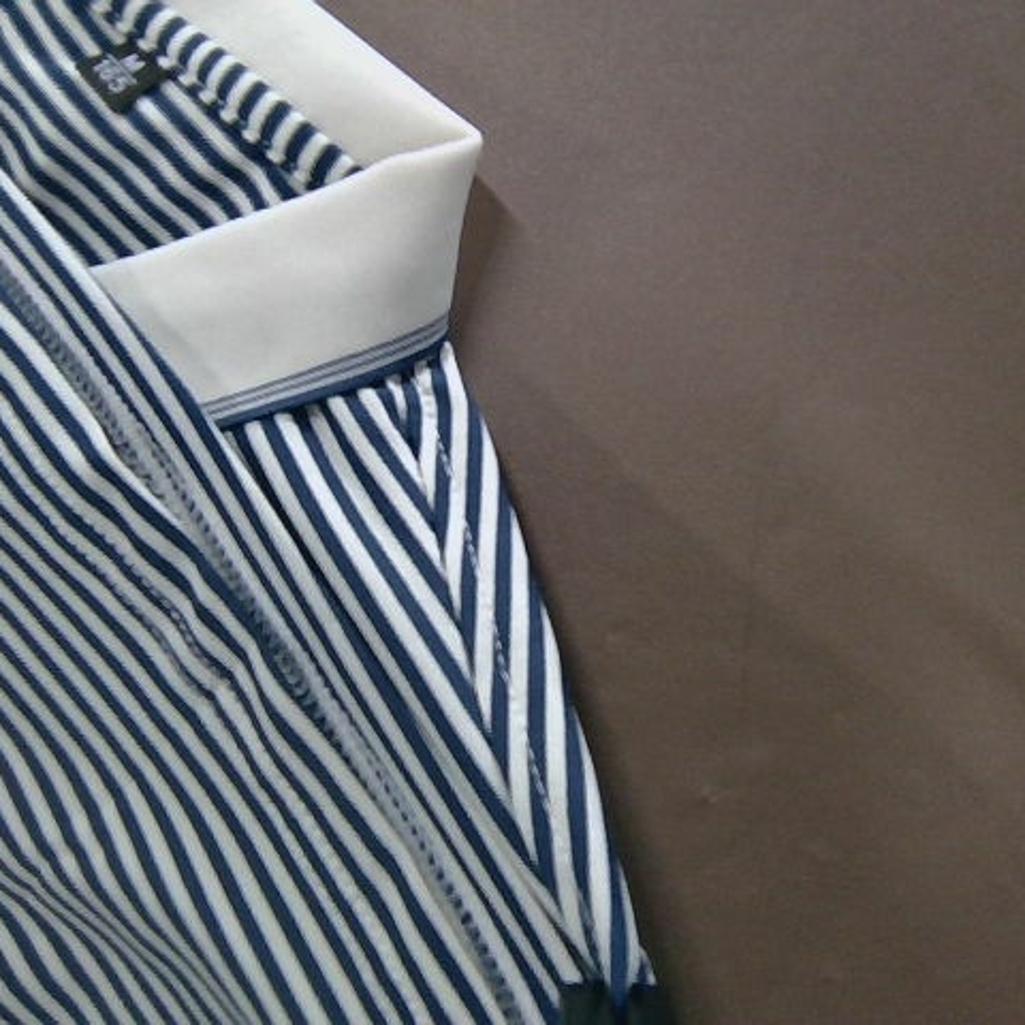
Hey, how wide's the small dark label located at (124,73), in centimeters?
1.2 centimeters
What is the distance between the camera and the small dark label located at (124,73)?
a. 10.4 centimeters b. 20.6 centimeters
b
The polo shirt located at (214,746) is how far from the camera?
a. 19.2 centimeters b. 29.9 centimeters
a
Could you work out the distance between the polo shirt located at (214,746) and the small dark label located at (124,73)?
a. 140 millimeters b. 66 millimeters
a
